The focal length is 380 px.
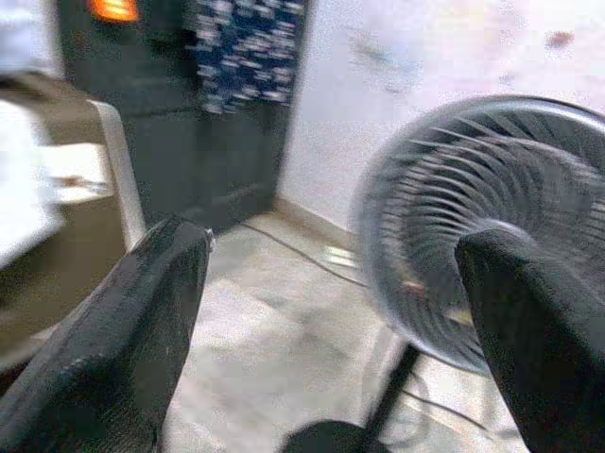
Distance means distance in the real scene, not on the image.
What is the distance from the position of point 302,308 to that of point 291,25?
810 mm

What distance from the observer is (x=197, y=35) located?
2.753ft

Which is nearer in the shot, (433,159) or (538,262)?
(538,262)

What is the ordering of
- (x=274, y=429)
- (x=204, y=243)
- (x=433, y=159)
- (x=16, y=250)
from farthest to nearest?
(x=274, y=429) → (x=433, y=159) → (x=16, y=250) → (x=204, y=243)

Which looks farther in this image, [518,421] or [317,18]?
[317,18]

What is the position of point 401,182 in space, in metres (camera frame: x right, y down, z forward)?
(0.094, -0.039, 0.367)

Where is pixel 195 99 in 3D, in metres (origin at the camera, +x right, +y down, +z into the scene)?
(-0.279, -0.323, 1.004)

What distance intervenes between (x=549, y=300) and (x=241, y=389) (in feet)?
3.034

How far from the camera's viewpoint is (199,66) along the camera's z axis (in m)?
0.878

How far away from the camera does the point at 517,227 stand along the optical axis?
0.331 meters

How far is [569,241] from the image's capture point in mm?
320

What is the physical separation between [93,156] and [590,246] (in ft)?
1.451

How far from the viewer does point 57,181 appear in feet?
1.061

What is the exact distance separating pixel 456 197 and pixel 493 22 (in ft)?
2.935

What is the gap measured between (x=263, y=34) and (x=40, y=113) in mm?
809

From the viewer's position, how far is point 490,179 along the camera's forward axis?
0.333m

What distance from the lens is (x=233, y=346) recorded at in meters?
0.978

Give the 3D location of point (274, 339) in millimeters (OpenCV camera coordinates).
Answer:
(-73, 309, 1022)

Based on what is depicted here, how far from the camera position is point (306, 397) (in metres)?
0.905

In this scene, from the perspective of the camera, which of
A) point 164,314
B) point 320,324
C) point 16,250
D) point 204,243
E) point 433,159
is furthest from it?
point 320,324

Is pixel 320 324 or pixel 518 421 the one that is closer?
pixel 518 421

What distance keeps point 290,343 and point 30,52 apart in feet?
2.729

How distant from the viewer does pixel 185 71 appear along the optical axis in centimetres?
94.6
